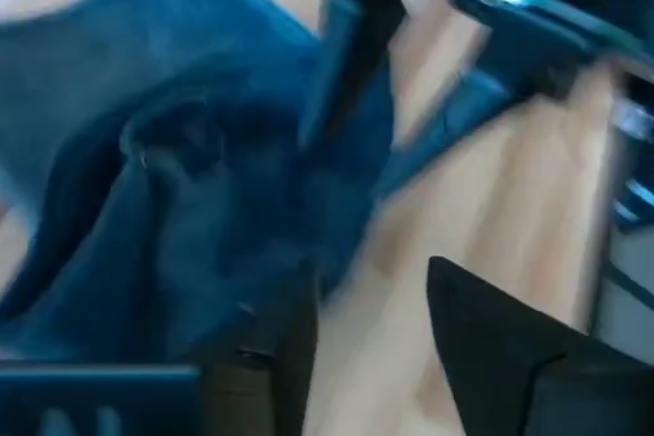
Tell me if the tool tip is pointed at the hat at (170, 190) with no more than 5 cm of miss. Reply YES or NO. NO
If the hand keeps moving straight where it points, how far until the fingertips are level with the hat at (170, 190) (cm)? 10.1 cm or so.
